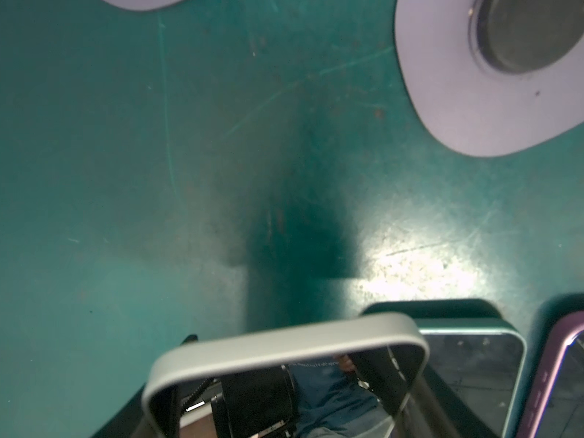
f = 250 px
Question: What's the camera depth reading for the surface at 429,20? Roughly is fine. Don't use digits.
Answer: Eight centimetres.

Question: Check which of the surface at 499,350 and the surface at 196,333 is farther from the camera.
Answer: The surface at 196,333.

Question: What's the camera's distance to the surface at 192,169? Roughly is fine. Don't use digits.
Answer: Eleven centimetres.

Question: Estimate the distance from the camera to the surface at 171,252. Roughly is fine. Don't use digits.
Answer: Twelve centimetres.

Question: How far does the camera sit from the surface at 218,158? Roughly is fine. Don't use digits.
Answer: Eleven centimetres.

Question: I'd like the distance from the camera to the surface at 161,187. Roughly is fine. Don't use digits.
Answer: Eleven centimetres.

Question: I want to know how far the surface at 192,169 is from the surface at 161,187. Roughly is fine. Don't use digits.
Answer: Two centimetres.

